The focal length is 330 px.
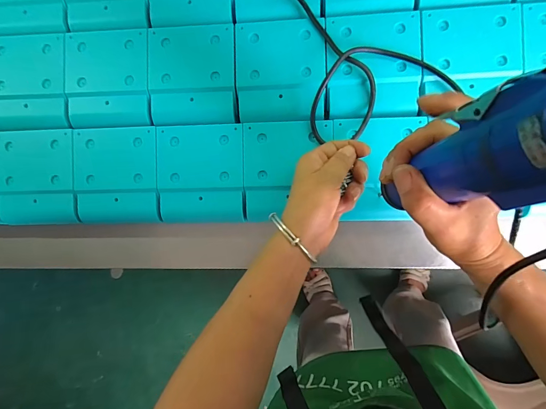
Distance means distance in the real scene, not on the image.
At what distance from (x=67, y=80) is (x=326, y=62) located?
30.5 centimetres

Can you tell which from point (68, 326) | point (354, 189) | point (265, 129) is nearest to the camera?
point (354, 189)

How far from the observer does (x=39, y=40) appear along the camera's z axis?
1.287 ft

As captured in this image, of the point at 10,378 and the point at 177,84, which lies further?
the point at 10,378

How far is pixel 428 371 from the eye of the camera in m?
0.534

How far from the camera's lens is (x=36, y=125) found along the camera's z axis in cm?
39.9

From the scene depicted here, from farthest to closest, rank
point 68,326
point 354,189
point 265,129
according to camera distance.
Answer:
1. point 68,326
2. point 265,129
3. point 354,189

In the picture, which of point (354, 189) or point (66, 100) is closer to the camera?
point (354, 189)

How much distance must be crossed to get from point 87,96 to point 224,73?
0.166 metres

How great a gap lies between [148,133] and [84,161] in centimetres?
8.6

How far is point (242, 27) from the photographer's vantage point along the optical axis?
0.376m

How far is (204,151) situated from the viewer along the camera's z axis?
37.8cm

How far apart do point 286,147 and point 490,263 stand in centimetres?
22.3

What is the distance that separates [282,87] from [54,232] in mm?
377

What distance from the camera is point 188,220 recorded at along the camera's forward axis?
0.387 metres

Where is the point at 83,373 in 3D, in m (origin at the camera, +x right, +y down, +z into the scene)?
(-0.705, 0.628, 1.215)

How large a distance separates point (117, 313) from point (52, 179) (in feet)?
3.146

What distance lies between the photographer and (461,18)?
35.1cm

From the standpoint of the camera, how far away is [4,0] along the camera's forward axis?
15.83 inches

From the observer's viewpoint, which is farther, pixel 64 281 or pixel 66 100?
pixel 64 281

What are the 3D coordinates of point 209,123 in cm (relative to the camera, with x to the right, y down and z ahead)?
(-7.4, -9.5, 38.3)

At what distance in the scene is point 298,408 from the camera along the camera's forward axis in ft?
1.302

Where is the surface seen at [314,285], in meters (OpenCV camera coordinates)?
(0.144, 0.279, 1.121)
